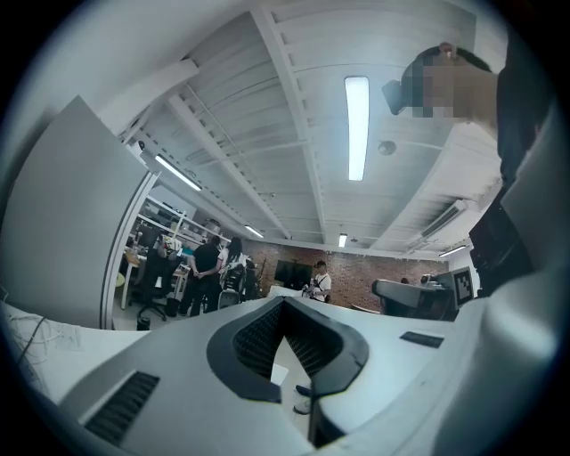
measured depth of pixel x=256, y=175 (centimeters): 261.3
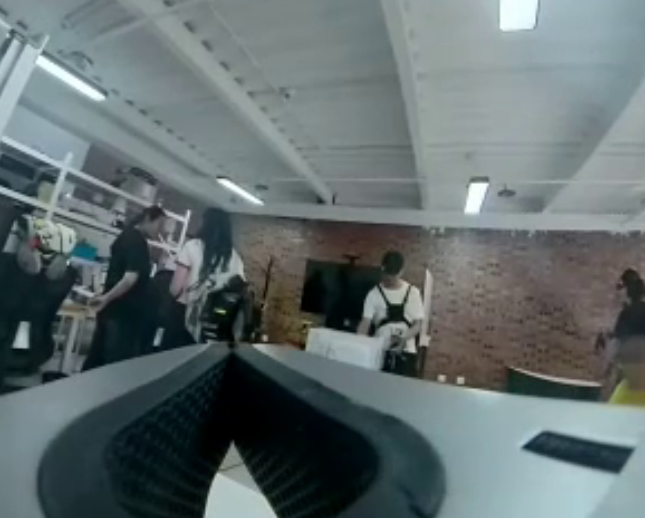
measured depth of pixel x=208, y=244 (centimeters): 187.9
